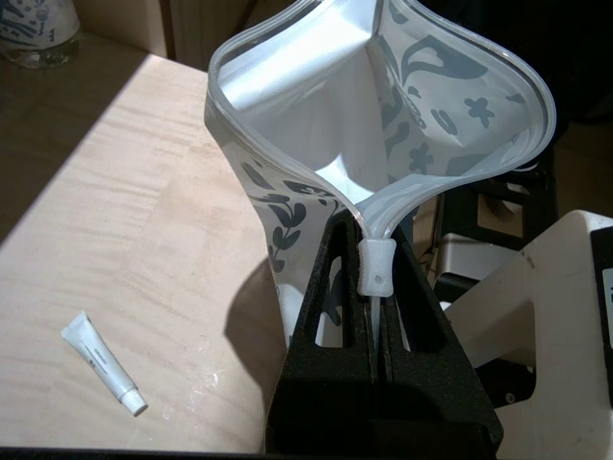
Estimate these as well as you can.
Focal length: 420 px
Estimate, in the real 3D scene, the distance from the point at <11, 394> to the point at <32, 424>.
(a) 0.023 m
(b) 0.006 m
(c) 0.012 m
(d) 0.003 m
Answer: (a)
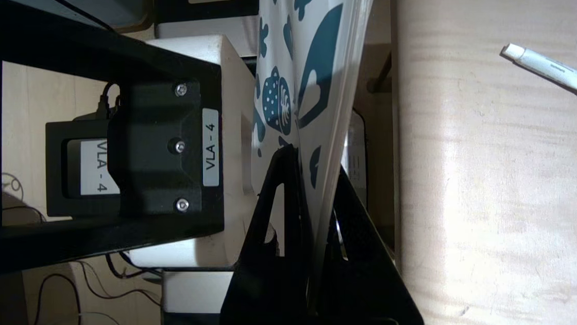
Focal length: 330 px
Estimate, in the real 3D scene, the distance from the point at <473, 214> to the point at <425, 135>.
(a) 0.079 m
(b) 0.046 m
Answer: (a)
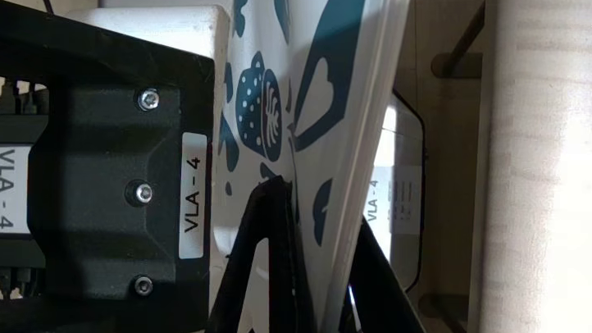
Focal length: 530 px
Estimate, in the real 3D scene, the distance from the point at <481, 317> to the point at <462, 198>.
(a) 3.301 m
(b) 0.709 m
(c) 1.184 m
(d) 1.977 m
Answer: (b)
